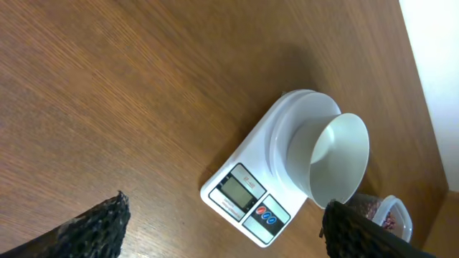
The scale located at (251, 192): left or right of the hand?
right
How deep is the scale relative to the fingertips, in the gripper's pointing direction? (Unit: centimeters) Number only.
16
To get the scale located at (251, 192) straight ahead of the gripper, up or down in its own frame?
down
